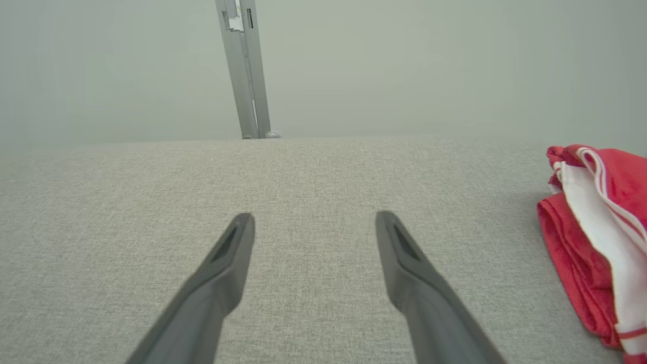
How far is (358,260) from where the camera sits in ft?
0.772

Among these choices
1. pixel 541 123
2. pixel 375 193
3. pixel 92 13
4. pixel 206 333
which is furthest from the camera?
pixel 541 123

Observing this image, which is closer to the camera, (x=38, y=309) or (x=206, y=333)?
(x=206, y=333)

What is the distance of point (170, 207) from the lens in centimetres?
28.8

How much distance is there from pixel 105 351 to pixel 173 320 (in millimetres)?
168

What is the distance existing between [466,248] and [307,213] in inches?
5.31

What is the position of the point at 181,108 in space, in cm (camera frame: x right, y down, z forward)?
(-33.7, -17.6, 71.5)

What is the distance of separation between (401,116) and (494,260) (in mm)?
556

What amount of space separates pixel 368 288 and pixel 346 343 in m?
0.043

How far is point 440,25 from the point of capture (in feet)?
2.117

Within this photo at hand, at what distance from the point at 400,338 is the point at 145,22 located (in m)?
0.731

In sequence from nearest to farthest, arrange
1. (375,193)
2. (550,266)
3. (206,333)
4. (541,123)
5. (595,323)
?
(206,333) → (595,323) → (550,266) → (375,193) → (541,123)

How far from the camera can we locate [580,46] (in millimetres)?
664

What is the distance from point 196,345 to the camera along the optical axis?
62mm

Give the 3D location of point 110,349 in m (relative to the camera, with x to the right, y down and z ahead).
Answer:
(-0.134, 0.105, 0.175)

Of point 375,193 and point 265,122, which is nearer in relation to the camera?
point 375,193

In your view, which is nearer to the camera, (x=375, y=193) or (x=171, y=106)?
(x=375, y=193)

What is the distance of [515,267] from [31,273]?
0.378m

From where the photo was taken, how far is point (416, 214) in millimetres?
282

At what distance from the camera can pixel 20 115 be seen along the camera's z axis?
720 millimetres

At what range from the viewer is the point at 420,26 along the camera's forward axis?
64.5 cm

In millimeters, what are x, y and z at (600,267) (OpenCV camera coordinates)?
(185, 57, 206)

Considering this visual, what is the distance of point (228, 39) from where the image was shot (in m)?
0.643
